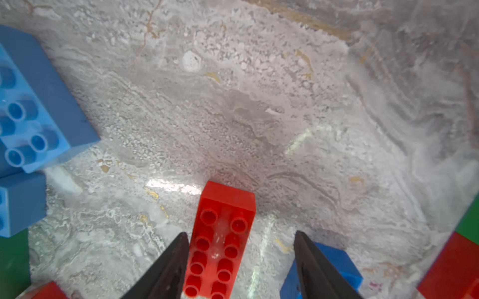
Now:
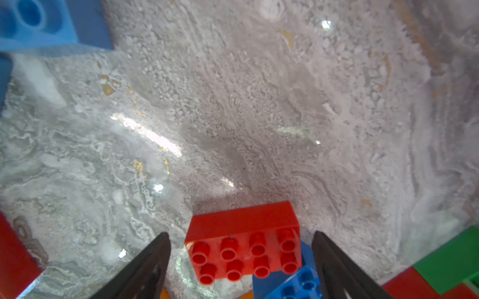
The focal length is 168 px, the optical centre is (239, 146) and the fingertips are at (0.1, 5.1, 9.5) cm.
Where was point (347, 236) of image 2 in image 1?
[356, 221]
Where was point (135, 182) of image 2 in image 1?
[145, 232]
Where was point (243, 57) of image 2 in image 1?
[187, 105]
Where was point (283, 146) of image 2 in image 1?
[249, 158]
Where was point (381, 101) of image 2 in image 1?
[315, 86]
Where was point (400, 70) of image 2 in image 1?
[317, 55]
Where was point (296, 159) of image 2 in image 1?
[265, 164]
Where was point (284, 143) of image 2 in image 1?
[248, 155]
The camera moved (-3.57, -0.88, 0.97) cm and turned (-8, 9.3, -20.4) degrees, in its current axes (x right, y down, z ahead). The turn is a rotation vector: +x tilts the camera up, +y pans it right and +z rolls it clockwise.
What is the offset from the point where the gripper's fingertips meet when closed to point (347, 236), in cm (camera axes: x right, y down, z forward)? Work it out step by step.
Same point in image 1: (356, 221)
Lens distortion: small
With the camera's turn undone = (356, 221) rotated by (8, -9.3, 20.4) degrees = (290, 216)
Parallax in x = 290 - 347 = -57 px
Pixels from centre = 290 - 239 = 51 px
Depth = (focal length * move right - pixels from centre * move ahead) / parallax = (168 * (-3.57) - 51 * 0.97) / (-57) = (-599.76 - 49.47) / (-57) = -649.23 / (-57) = 11.4 cm
Right of the camera ~ 7.3 cm
Down from the camera ~ 5.7 cm
Offset = (right, down, depth) - fingertips = (7.3, 5.7, 11.4) - (0.1, 5.1, 9.5) = (7.2, 0.6, 1.9) cm
Is that point where the fingertips would close? no
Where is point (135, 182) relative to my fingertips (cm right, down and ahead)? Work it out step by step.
Same point in image 1: (145, 232)
Lens distortion: small
With the camera's turn undone = (145, 232) rotated by (8, -9.3, 20.4) degrees = (89, 168)
Parallax in x = 89 - 135 = -46 px
Pixels from centre = 89 - 239 = -150 px
Depth = (focal length * move right - pixels from centre * move ahead) / parallax = (168 * (-3.57) - (-150) * 0.97) / (-46) = (-599.76 - (-145.5)) / (-46) = -454.26 / (-46) = 9.9 cm
Right of the camera = (x - centre x) * depth / focal length = (135 - 239) * 9.9 / 168 = -6.1 cm
Down from the camera = (y - centre y) * depth / focal length = (182 - 146) * 9.9 / 168 = 2.1 cm
Offset = (right, down, depth) - fingertips = (-6.1, 2.1, 9.9) - (0.1, 5.1, 9.5) = (-6.2, -3.0, 0.4) cm
Is that point where the fingertips would close? no
